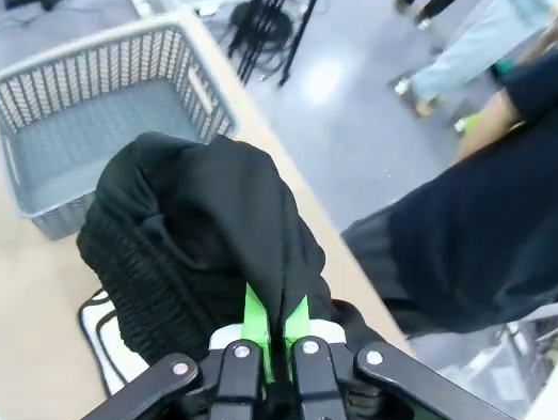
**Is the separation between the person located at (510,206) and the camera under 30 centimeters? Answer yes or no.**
no

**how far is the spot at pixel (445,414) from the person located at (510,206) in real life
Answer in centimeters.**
56

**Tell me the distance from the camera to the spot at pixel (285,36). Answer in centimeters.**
201

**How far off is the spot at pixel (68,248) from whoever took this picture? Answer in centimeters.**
49

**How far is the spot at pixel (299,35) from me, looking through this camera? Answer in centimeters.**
156

